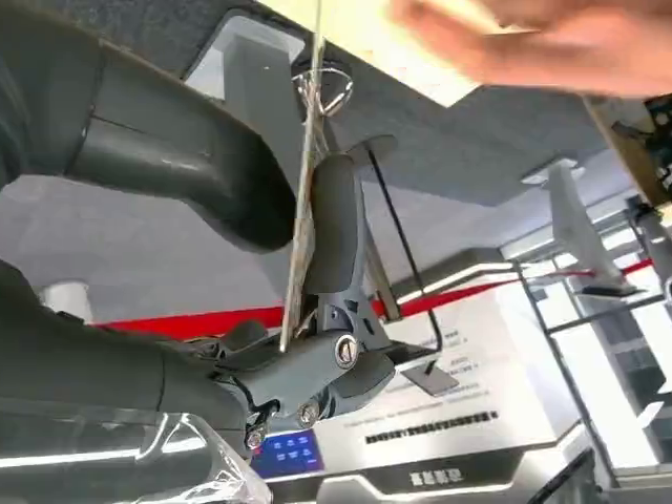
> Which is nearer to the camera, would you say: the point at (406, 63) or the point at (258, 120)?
point at (406, 63)
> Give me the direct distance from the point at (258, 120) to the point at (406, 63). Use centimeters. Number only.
87
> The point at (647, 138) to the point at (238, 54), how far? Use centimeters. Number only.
139
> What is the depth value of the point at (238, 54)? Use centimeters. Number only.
138
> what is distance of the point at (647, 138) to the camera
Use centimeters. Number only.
162
